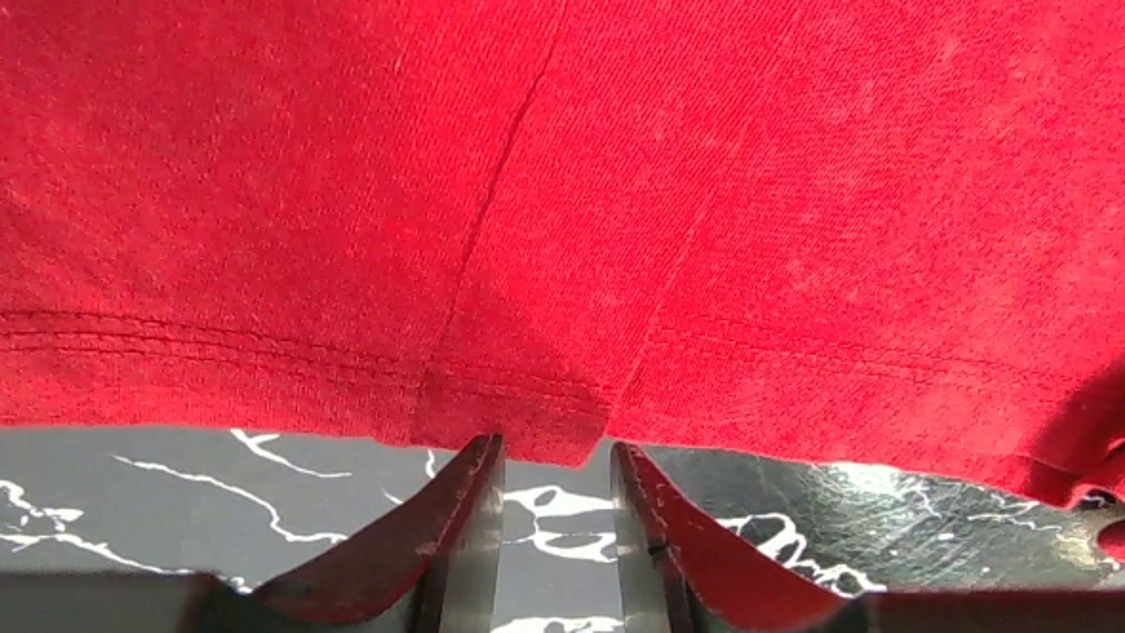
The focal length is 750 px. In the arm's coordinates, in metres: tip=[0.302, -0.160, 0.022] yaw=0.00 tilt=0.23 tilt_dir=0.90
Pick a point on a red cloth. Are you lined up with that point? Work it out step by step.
Red cloth: pixel (796, 176)
Going straight down, the gripper lands at: (555, 446)
Offset right in the image ~ 0.041 m
Offset up in the image ~ 0.056 m
Image right, in the arm's axes = (cos(yaw), sin(yaw)) = (cos(0.00), sin(0.00)) = (1.000, 0.000)
Image up, in the arm's axes = (-sin(yaw), cos(yaw)) = (0.000, 1.000)
Move = offset right * image right + offset up * image up = 0.041 * (1.000, 0.000) + 0.056 * (0.000, 1.000) = (0.041, 0.056) m
New position = tip + move = (0.302, -0.160) + (0.041, 0.056) = (0.343, -0.104) m
Length of the move = sqrt(0.041**2 + 0.056**2) = 0.069 m
Lined up (within 0.02 m)? 0.069 >= 0.02, so no
